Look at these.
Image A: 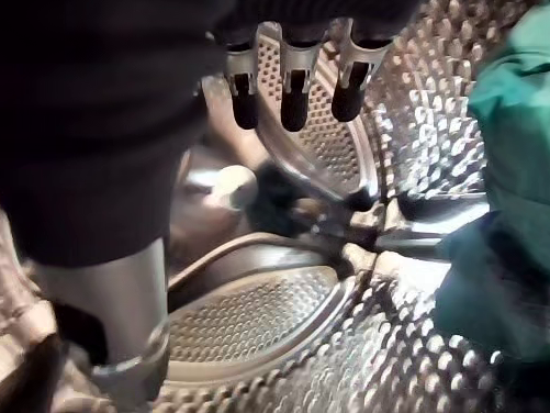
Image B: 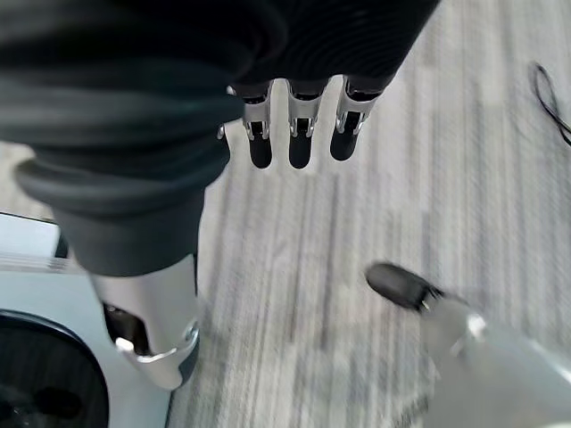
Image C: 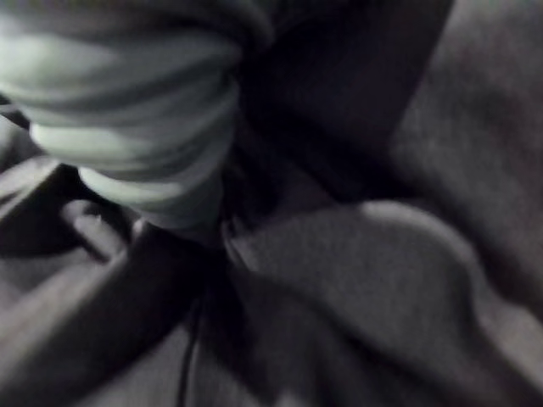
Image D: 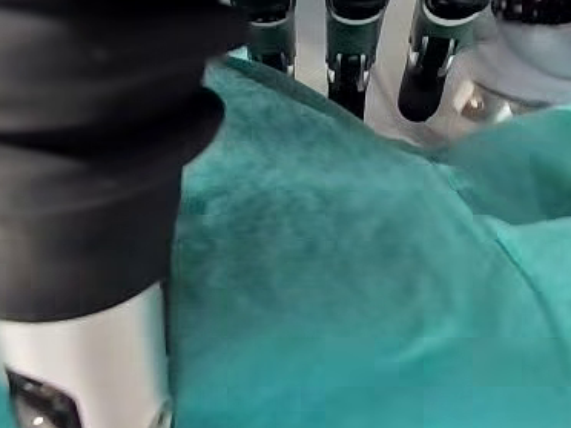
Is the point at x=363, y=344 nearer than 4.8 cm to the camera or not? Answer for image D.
no

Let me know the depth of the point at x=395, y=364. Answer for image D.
The depth is 10.7 cm.

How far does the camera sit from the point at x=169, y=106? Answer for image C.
4.9 cm, roughly.

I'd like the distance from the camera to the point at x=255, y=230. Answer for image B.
The depth is 67.9 cm.

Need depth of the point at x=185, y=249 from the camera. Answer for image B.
I'd estimate 6.2 cm.

